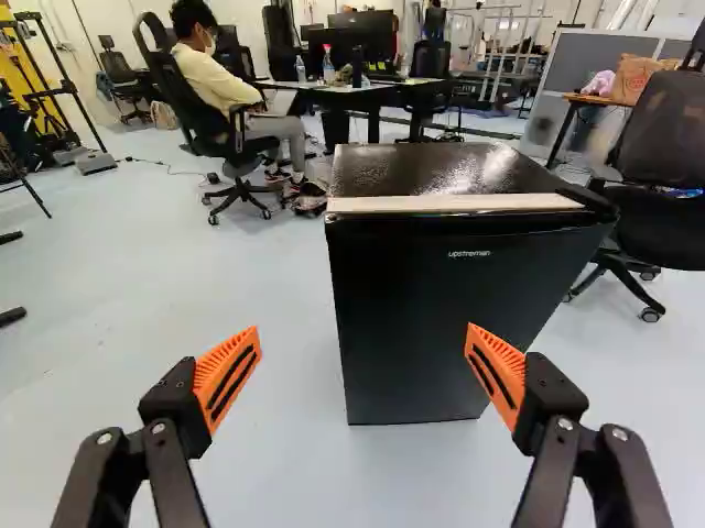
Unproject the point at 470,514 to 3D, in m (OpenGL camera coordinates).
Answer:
(0.300, -0.669, -0.719)

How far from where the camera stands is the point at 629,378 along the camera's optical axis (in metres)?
1.015

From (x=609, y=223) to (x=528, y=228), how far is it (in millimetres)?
133

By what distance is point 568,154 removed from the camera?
115.01 inches

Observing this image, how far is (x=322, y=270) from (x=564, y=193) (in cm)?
126.4

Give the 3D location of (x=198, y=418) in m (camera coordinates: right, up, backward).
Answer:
(-0.073, -0.064, -0.115)

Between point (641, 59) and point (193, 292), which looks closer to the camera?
point (193, 292)

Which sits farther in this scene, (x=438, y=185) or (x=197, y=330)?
(x=197, y=330)

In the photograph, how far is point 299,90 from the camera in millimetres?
1803

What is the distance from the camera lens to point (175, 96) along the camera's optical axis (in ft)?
4.385

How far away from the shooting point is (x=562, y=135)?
8.487 feet

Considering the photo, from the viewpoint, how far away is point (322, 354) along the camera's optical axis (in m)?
1.124

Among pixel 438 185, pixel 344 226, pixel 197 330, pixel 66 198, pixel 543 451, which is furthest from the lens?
pixel 66 198

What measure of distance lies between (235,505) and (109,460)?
92.1cm

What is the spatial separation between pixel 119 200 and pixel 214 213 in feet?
4.212

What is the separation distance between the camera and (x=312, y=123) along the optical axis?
15.389 feet

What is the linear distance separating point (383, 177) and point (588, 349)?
1223 mm

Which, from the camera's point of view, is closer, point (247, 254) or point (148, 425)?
point (148, 425)

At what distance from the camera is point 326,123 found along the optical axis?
11.144ft

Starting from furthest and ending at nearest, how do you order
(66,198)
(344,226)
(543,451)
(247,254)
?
(66,198), (247,254), (344,226), (543,451)

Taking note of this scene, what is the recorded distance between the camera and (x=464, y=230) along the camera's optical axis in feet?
1.373

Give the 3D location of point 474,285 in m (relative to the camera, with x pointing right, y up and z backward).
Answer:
(0.207, -0.020, -0.490)

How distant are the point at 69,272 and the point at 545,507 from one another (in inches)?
96.24
